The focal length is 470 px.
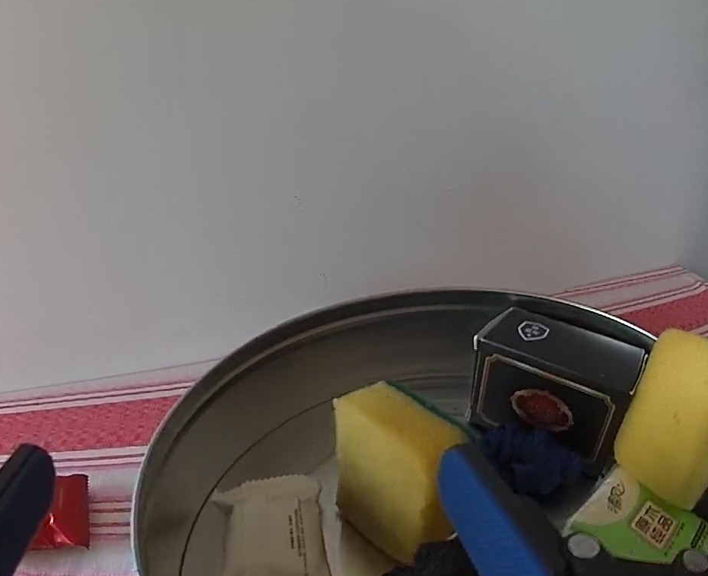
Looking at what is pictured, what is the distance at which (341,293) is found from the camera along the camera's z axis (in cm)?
36.3

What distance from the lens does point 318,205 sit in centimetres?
33.1

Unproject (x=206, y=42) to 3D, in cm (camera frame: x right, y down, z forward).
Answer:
(-8.7, -16.1, 26.4)

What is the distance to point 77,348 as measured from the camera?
0.325m

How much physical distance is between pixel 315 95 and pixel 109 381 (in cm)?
26.3

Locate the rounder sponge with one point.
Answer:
(681, 412)

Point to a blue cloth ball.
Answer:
(532, 461)

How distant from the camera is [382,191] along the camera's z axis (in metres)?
0.341

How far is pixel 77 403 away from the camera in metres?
0.296

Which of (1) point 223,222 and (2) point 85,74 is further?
(1) point 223,222

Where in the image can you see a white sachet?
[277,552]

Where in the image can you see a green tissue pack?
(639, 526)

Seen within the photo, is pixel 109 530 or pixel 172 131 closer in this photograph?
pixel 109 530

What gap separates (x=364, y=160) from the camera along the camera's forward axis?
32.7 cm

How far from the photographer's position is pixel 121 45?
0.811 ft

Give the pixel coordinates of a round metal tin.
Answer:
[175,442]

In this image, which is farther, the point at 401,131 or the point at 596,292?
the point at 596,292

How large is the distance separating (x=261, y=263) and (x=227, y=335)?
64mm

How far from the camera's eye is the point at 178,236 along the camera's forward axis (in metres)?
0.312

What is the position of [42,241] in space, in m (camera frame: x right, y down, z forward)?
(-0.223, -0.037, 0.285)

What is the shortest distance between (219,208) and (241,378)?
0.133 meters

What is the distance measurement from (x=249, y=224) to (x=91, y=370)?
0.179 metres

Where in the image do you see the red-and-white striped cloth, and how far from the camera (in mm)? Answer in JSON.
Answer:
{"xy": [76, 427], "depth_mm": 271}
